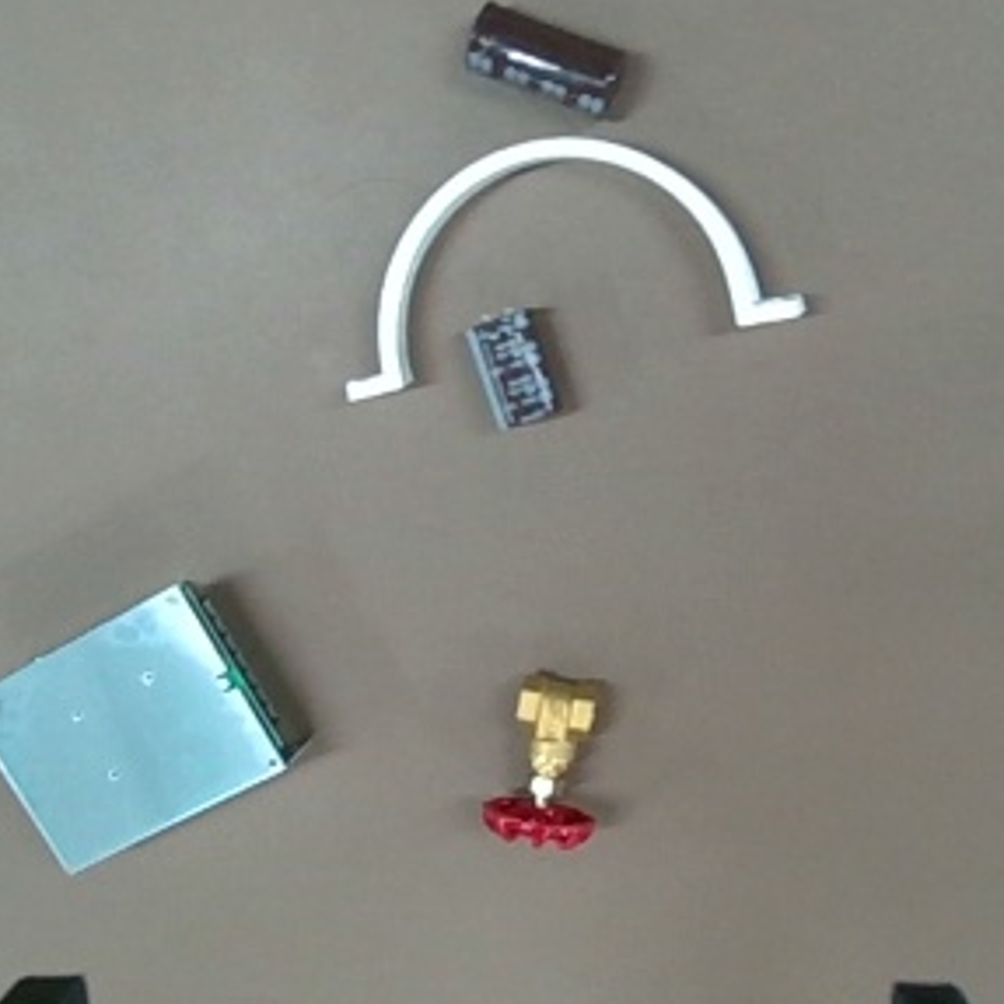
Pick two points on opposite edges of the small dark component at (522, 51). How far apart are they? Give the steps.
Physical size ~ 6.3 cm
Edge pixels: (470, 32), (618, 87)
Apparent size = sqrt((618 - 470)**2 + (87 - 32)**2) = 158 px
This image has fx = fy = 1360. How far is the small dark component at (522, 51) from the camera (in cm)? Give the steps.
Depth = focal length * physical size / apparent size = 1360 * 6.3 / 158 = 54.2 cm
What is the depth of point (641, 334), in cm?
59.5
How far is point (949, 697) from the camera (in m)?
0.614
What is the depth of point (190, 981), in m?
0.700
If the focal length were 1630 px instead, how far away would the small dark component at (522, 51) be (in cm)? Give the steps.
Depth = focal length * physical size / apparent size = 1630 * 6.3 / 158 = 65.0 cm
